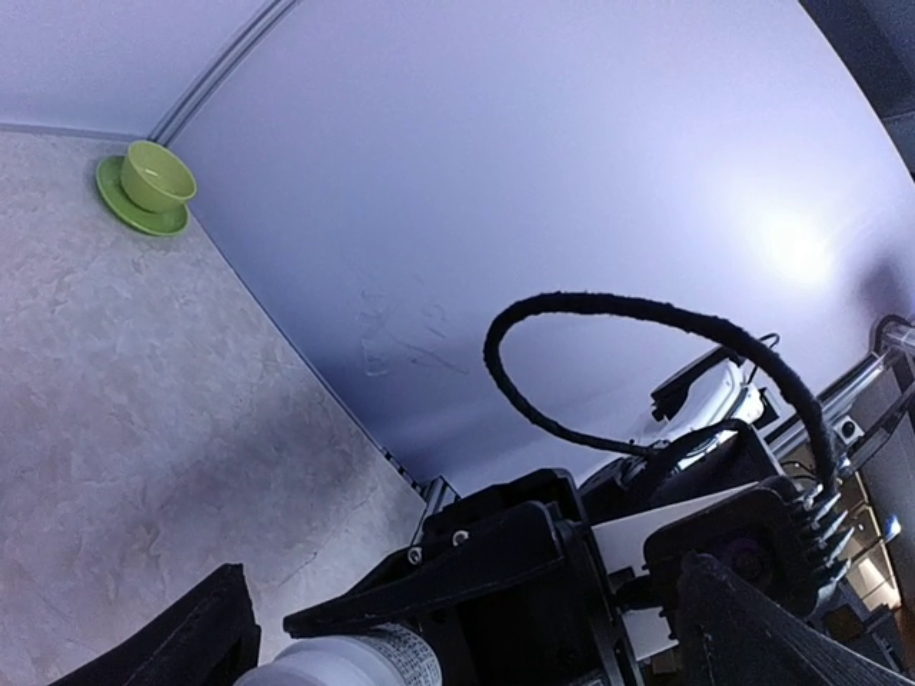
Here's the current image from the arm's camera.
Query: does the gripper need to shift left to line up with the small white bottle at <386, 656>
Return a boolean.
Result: true
